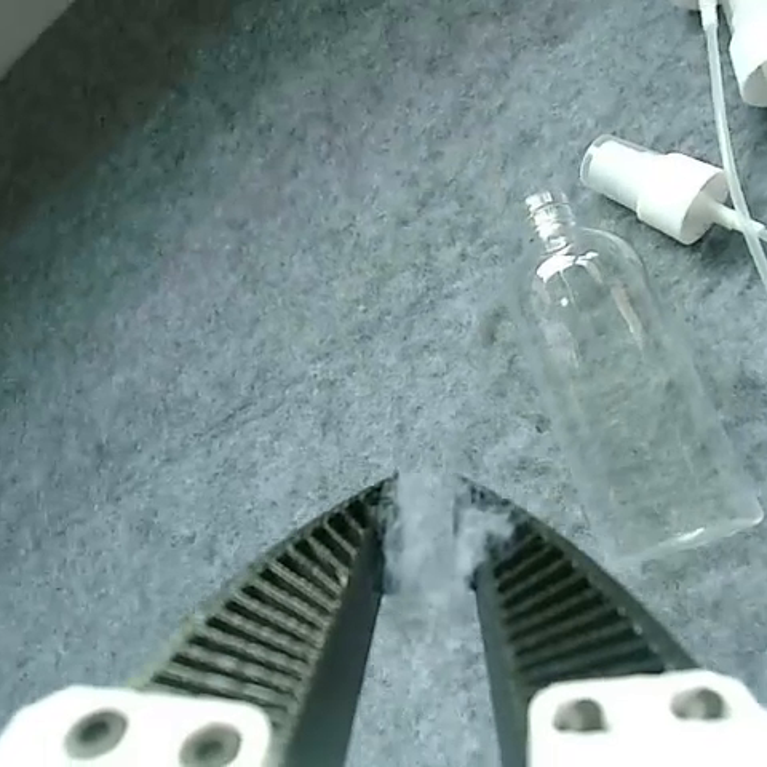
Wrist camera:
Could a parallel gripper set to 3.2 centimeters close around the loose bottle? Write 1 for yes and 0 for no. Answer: 0
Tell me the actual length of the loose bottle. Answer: 11.6 centimeters
